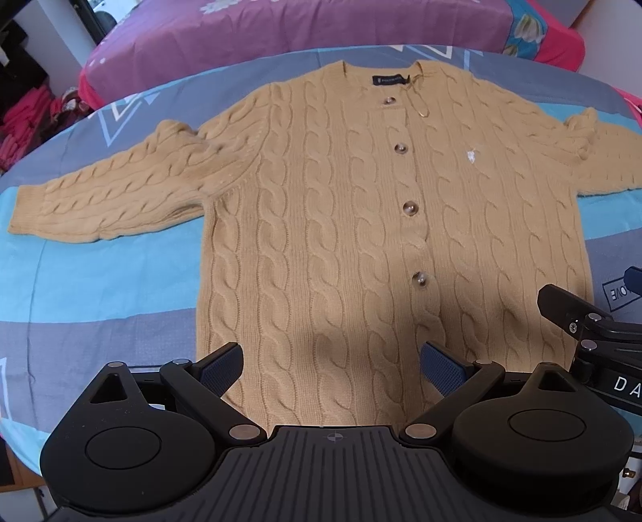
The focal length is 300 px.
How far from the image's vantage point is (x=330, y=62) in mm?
409

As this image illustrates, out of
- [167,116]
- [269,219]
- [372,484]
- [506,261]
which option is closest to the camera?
[372,484]

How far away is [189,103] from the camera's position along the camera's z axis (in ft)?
1.294

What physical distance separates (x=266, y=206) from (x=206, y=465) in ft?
1.038

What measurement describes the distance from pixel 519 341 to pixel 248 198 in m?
0.340

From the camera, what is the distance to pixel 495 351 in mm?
255

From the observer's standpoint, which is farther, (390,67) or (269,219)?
(390,67)

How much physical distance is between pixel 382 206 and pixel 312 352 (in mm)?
174

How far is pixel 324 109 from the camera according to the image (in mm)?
370

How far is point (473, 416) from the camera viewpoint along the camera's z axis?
0.060m

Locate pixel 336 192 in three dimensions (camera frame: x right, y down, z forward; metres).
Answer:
(0.004, -0.093, 0.337)

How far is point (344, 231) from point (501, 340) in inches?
7.95

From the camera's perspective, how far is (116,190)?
1.170 feet

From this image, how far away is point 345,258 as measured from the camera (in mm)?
311

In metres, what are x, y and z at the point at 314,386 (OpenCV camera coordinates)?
(-0.017, 0.104, 0.261)

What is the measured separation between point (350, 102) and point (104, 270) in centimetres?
42.3

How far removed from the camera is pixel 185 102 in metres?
0.396

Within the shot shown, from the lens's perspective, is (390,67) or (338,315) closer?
(338,315)

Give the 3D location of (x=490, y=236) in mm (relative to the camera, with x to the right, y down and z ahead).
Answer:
(176, -41, 298)

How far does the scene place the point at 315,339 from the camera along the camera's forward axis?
0.280 m

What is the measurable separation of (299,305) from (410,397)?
140 mm

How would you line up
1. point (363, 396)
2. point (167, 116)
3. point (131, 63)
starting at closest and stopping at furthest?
point (363, 396), point (167, 116), point (131, 63)

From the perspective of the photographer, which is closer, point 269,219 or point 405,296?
point 405,296
